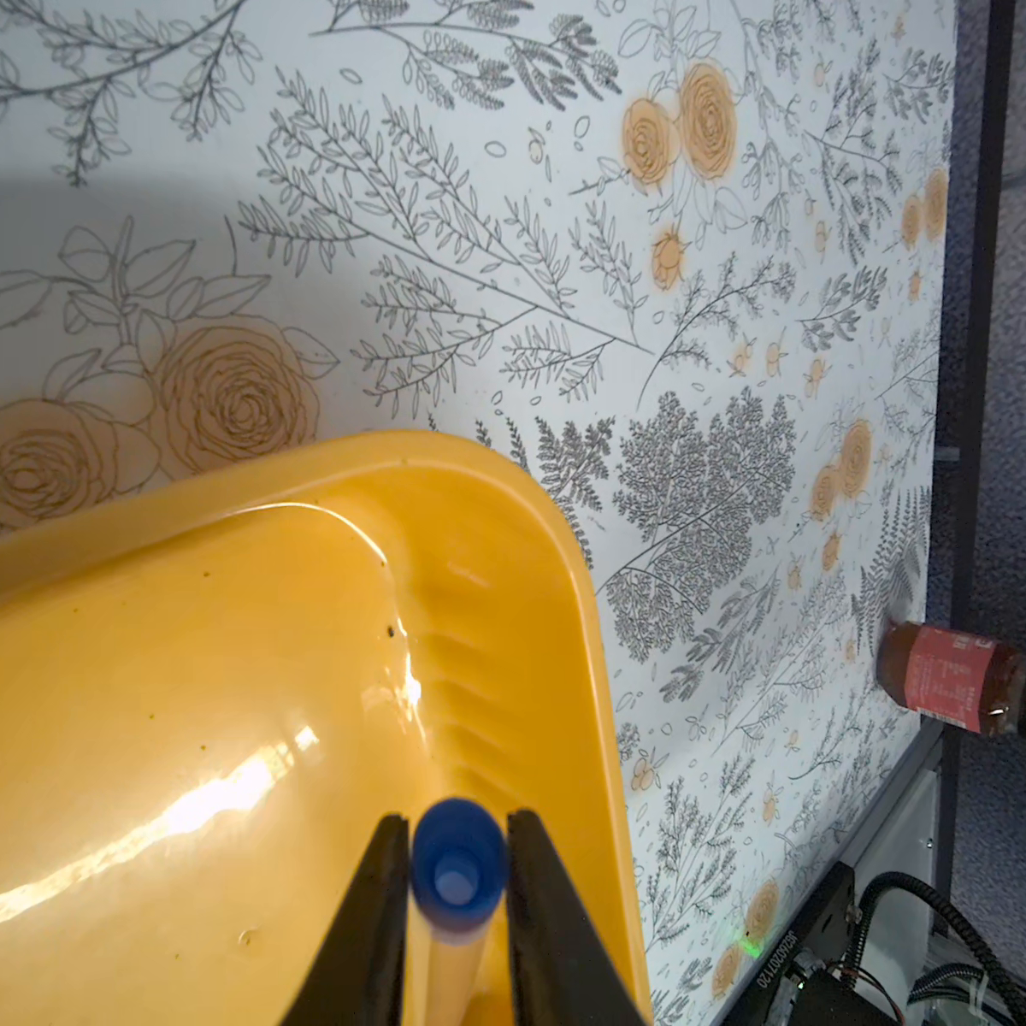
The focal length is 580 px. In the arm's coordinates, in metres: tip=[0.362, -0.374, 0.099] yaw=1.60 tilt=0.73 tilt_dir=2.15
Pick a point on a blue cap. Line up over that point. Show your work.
Blue cap: at (455, 868)
Where the gripper would land: (285, 688)
Offset right in the image ≈ -0.008 m, ignoring height (the point only appears right of the landing spot because of the viewpoint)
Offset up in the image ≈ 0.005 m, ignoring height (the point only appears below the landing spot because of the viewpoint)
Image right, in the arm's axes = (cos(yaw), sin(yaw)) = (cos(1.60), sin(1.60)) = (-0.029, 1.000)
Image up, in the arm's axes = (-sin(yaw), cos(yaw)) = (-1.000, -0.029)
Move = offset right × image right + offset up × image up = -0.008 × (-0.029, 1.000) + 0.005 × (-1.000, -0.029) = (-0.005, -0.008) m
Target = tip + move = (0.362, -0.374) + (-0.005, -0.008) = (0.357, -0.382) m
Distance to move = √((-0.005)² + (-0.008)²) = 0.009 m
Lined up already (within 0.02 m)? 0.009 < 0.02, so yes
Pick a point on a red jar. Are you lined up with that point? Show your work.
Red jar: at (955, 681)
Where the gripper would land: (285, 688)
Offset right in the image ≈ 0.422 m
Offset up in the image ≈ -0.086 m
Image right, in the arm's axes = (cos(yaw), sin(yaw)) = (cos(1.60), sin(1.60)) = (-0.029, 1.000)
Image up, in the arm's axes = (-sin(yaw), cos(yaw)) = (-1.000, -0.029)
Move = offset right × image right + offset up × image up = 0.422 × (-0.029, 1.000) + (-0.086) × (-1.000, -0.029) = (0.074, 0.424) m
Target = tip + move = (0.362, -0.374) + (0.074, 0.424) = (0.436, 0.050) m
Distance to move = √(0.074² + 0.424²) = 0.430 m
Lined up (within 0.02 m)? 0.430 ≥ 0.02, so no
